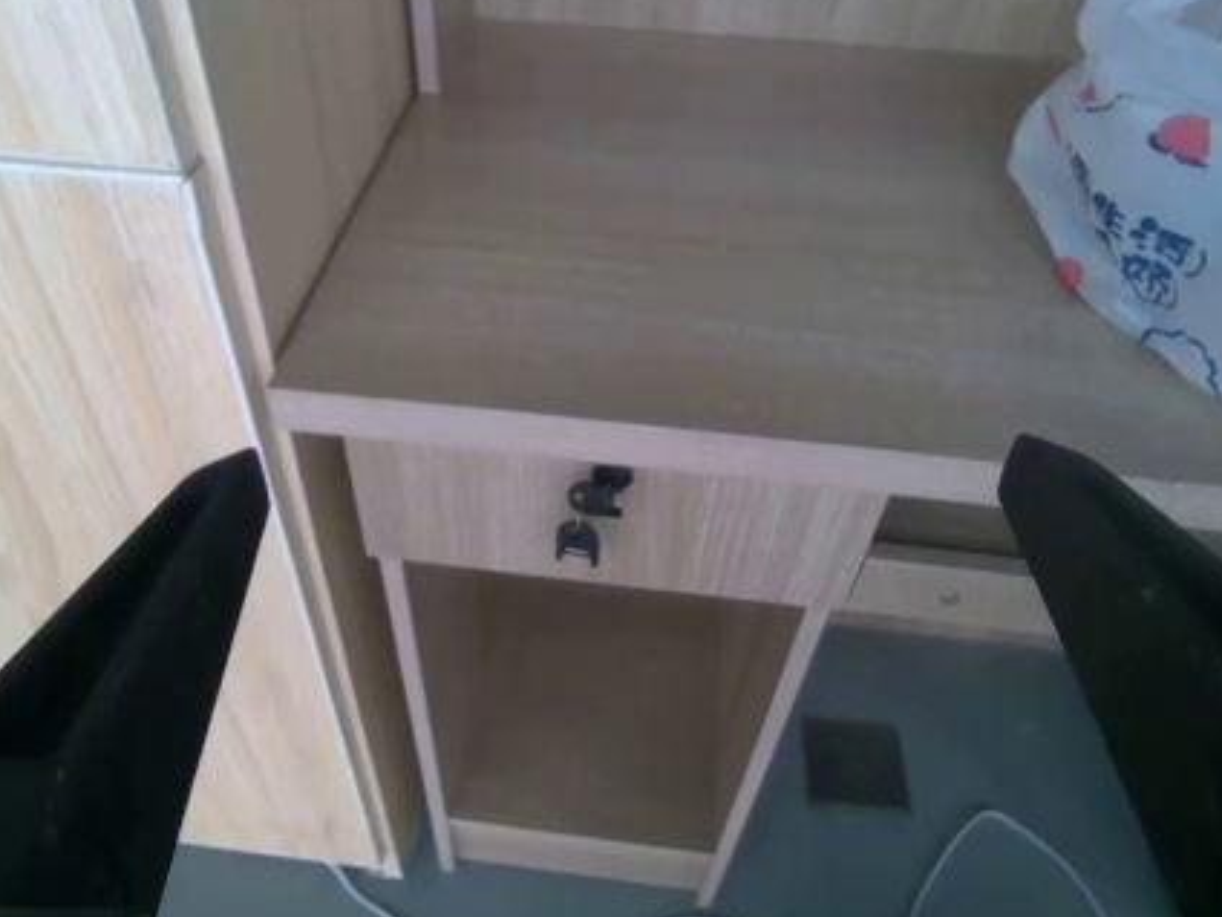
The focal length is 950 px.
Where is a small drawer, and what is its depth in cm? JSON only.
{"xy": [719, 537], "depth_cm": 49.4}
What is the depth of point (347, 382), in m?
0.44
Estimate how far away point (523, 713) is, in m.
0.91
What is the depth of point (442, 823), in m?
0.84
